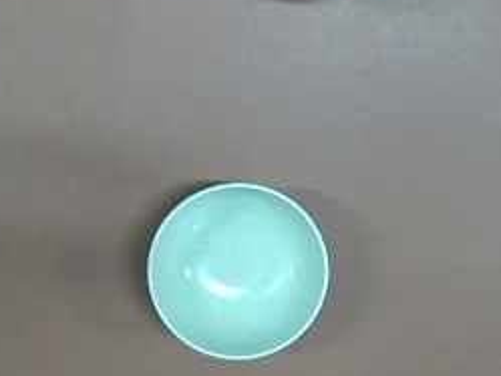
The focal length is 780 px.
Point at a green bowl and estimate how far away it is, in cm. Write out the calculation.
Location: (236, 254)
Opposite edges: (147, 271), (328, 271)
Span in pixels = 328 - 147 = 181 px
Real span ≈ 13.9 cm
Distance from the camera = focal length × real span / span in pixels = 780 × 13.9 / 181 = 59.9 cm
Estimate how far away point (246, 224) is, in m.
0.620
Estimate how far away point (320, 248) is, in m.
0.593
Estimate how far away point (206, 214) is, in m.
0.614
